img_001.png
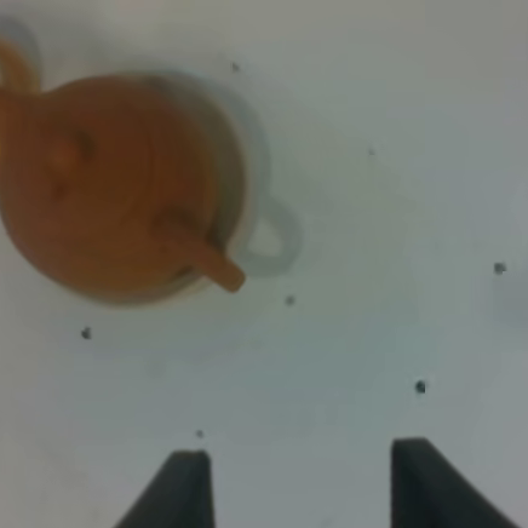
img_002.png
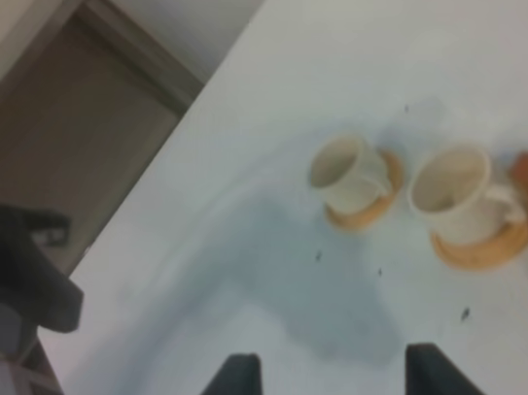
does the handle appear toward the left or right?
right

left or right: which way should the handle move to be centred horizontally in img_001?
right

